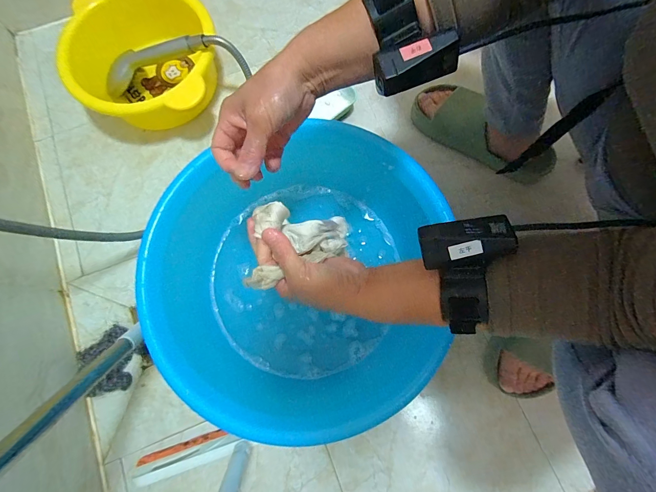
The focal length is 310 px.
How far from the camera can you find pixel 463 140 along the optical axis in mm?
557

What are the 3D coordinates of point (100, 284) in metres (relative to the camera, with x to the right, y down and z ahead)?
(-0.400, 0.067, 0.555)

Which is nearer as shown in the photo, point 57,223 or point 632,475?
point 632,475

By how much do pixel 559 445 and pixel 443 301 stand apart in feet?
1.351

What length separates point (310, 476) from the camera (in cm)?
47.5

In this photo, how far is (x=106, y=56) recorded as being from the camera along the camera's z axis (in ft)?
1.940

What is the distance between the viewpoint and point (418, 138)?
603 millimetres

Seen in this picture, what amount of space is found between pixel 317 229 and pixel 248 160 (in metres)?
0.099

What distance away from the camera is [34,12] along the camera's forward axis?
2.213 ft

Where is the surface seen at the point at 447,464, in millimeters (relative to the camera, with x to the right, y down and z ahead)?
(180, 328, 472)

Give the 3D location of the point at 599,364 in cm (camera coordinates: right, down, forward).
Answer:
(18.7, 8.1, 21.6)

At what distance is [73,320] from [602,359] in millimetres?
704

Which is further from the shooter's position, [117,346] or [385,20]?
[117,346]

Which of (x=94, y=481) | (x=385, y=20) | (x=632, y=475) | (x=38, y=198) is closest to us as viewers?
(x=632, y=475)

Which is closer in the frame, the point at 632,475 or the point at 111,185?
the point at 632,475

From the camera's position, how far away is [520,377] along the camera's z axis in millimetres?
470

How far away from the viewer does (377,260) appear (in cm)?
52.9

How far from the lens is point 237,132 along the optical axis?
11.91 inches

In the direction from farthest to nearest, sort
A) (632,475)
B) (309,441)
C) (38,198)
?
1. (38,198)
2. (309,441)
3. (632,475)

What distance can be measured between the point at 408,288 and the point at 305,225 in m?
0.125

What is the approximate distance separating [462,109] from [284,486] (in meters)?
0.657

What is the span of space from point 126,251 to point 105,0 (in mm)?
445

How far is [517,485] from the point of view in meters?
0.466
